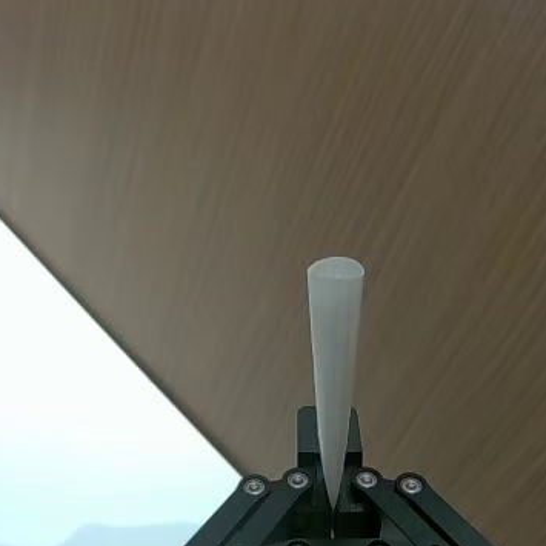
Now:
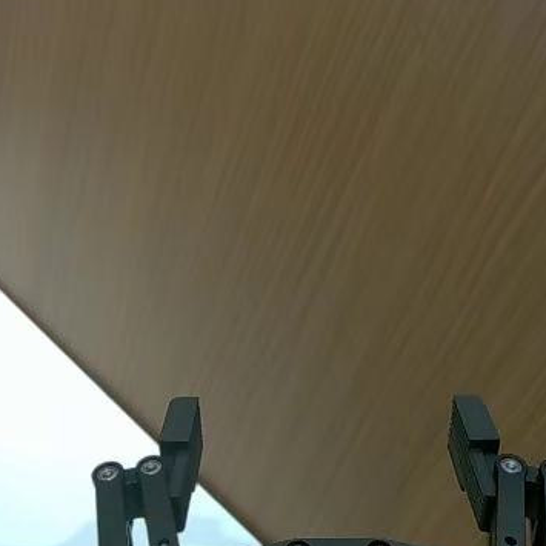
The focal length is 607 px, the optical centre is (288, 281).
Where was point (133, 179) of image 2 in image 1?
[181, 168]
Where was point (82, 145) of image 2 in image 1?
[131, 131]
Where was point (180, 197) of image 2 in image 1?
[229, 189]
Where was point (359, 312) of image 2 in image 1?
[408, 317]
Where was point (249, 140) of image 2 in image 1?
[302, 136]
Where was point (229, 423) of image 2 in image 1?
[271, 416]
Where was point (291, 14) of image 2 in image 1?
[351, 7]
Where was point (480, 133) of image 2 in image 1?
out of view
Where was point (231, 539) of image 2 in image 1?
hidden
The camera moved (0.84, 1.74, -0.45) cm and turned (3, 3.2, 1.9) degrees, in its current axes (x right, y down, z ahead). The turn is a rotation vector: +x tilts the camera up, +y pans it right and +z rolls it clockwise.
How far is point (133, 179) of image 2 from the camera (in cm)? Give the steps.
Same point in image 1: (181, 168)
Lens distortion: small
With the camera's turn undone = (181, 168) rotated by (-3, -3.2, -1.9) degrees = (143, 204)
Parallax in y = 204 - 179 = 25 px
Pixels from centre = 204 - 281 = -77 px
Depth = (focal length * move down - pixels from centre * move ahead) / parallax = (607 * 1.74 - (-77) * (-0.45)) / 25 = (1056.18 - 34.65) / 25 = 1021.53 / 25 = 40.9 cm
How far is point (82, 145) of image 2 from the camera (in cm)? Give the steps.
Same point in image 1: (131, 131)
Lens distortion: small
With the camera's turn undone = (131, 131) rotated by (-3, -3.2, -1.9) degrees = (92, 168)
Parallax in y = 168 - 145 = 23 px
Pixels from centre = 168 - 281 = -113 px
Depth = (focal length * move down - pixels from centre * move ahead) / parallax = (607 * 1.74 - (-113) * (-0.45)) / 23 = (1056.18 - 50.85) / 23 = 1005.33 / 23 = 43.7 cm
